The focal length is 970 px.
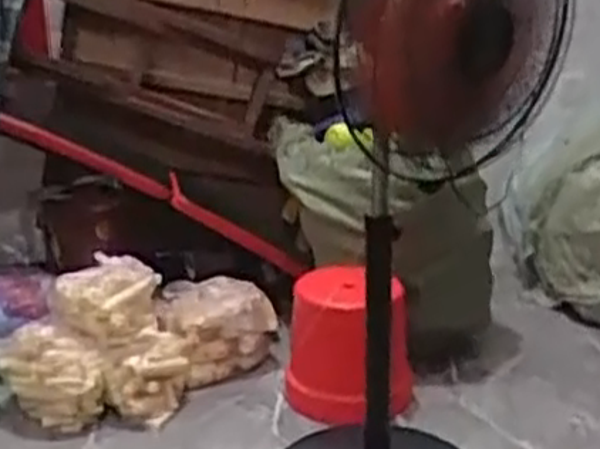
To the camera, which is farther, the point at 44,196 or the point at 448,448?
the point at 44,196

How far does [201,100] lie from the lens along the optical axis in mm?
2866

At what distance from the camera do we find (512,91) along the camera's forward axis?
1.61 meters

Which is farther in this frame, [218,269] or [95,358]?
[218,269]

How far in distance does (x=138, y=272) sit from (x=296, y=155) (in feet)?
1.66

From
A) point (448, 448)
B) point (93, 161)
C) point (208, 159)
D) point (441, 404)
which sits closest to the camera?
point (448, 448)

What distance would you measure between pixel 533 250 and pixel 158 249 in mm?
1109

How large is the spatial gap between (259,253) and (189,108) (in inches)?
18.59

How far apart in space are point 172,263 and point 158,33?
0.74 m

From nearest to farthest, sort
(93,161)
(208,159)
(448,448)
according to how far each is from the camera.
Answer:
(448,448)
(93,161)
(208,159)

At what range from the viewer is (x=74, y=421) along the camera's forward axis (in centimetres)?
218.1

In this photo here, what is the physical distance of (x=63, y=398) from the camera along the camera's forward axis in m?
2.17

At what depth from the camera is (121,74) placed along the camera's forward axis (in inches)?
107.87

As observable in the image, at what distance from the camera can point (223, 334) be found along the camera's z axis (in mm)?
2404

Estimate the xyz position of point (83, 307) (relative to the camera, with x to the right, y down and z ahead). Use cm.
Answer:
(-50.8, 19.5, 227.4)

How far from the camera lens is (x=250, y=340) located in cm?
244.5

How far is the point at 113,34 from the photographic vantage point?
9.005ft

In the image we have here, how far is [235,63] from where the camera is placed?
112.42 inches

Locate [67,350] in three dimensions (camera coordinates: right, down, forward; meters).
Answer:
(-0.529, 0.286, 2.212)

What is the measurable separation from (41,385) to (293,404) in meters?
0.57

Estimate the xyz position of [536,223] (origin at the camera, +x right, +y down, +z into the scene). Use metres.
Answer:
(0.697, -0.002, 2.834)

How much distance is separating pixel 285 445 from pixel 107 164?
36.67 inches

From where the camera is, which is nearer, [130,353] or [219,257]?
[130,353]
